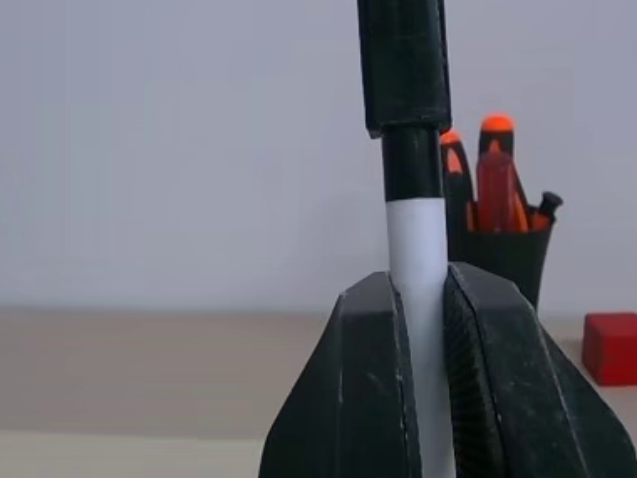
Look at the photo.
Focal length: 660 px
Operator: Could you check if the thin black-and-white marker at 413,129 is closer to the camera than 0.2 metres? (Y/N)
Robot: Y.
Operator: Could you check if the point at 535,353 is closer to the camera than 0.1 metres? (Y/N)
Robot: Y.
Operator: Could you check if the point at 396,79 is closer to the camera than 0.053 metres? (Y/N)
Robot: N.
Operator: Could you check if the point at 574,408 is closer to the camera than 0.03 metres? (Y/N)
Robot: N.
Operator: Could you check if the point at 512,331 is closer to the camera than 0.04 metres? (Y/N)
Robot: N.
Operator: Could you check if the point at 518,190 is closer to the camera than 0.2 metres? (Y/N)
Robot: N.
